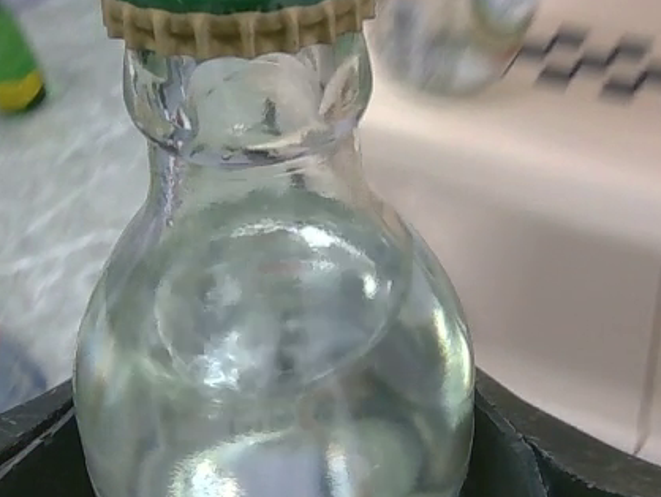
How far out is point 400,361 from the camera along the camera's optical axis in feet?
0.285

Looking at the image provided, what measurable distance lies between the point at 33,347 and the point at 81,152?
196mm

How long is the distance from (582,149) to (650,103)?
0.128ft

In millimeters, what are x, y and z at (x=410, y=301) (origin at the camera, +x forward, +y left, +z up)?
(90, -12, -8)

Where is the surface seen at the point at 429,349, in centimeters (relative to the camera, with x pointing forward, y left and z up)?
(9.2, -1.5, -1.5)

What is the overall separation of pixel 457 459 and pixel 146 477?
48 mm

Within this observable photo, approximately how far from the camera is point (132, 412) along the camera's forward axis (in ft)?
0.276

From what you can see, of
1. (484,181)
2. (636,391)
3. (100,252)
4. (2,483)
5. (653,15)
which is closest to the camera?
(2,483)

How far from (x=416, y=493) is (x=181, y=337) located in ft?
0.132

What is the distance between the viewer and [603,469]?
7.6 cm

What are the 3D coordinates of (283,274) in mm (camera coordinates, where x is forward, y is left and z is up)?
(81, 6, -3)

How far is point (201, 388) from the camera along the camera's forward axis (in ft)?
0.262

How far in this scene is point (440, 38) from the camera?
221 mm

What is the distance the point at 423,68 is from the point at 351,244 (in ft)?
0.541

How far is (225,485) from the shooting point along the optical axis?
7.9cm

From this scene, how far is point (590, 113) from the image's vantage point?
0.235 m

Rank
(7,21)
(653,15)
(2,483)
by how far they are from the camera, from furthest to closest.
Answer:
(7,21), (653,15), (2,483)

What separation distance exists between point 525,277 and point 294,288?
0.377 m

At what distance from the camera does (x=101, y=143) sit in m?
0.568

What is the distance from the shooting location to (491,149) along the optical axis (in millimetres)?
226

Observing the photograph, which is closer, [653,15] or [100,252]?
[653,15]

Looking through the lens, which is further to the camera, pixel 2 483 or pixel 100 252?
pixel 100 252
